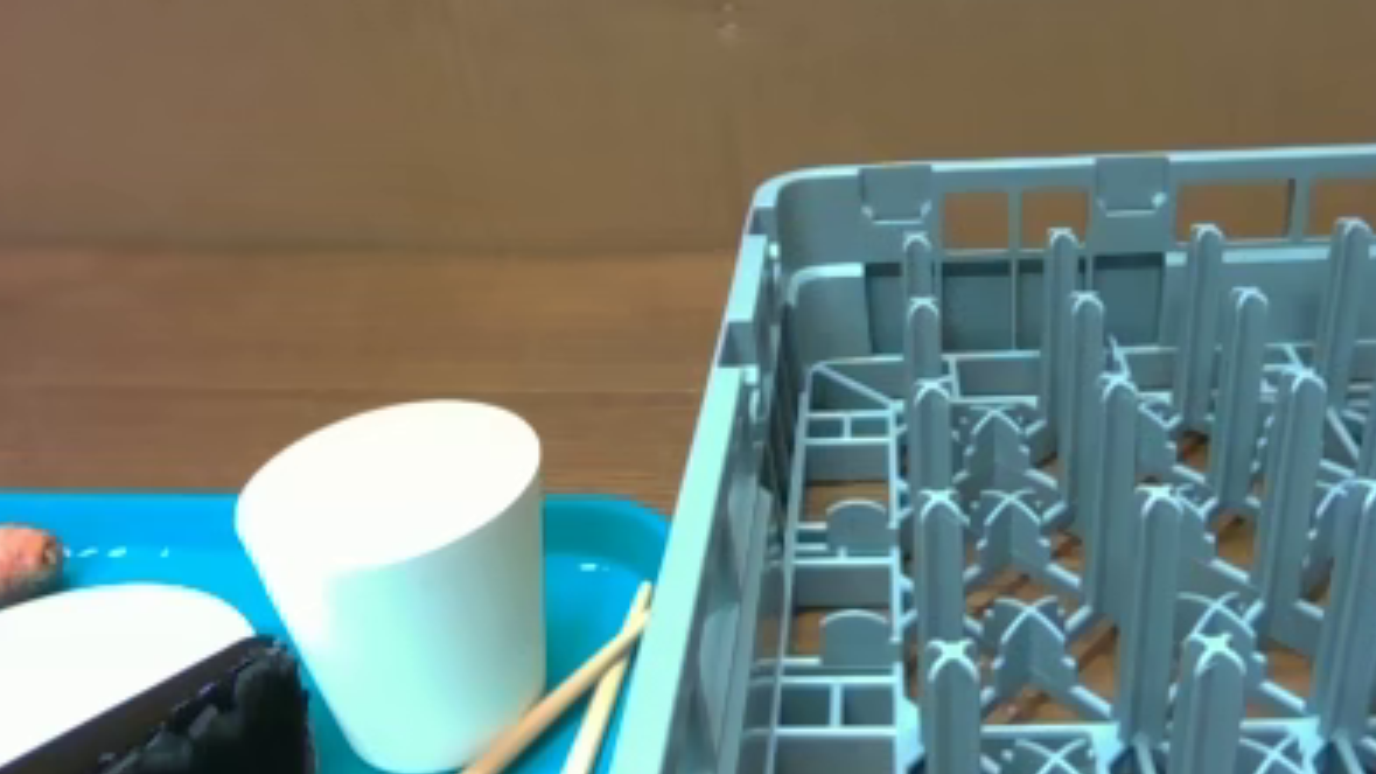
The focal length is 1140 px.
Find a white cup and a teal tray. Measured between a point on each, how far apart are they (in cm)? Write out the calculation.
White cup: at (390, 513), depth ~ 29.1 cm
Teal tray: at (141, 537), depth ~ 42.2 cm
Difference across the image ~ 15.1 cm
Depth difference = 42.2 - 29.1 = 13.1 cm
Straight-line distance = sqrt(difference across the image**2 + depth difference**2) = sqrt(15.1**2 + 13.1**2) = 20.0 cm
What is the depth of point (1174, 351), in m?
0.465
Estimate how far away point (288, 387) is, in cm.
53.4
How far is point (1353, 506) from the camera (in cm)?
27.0
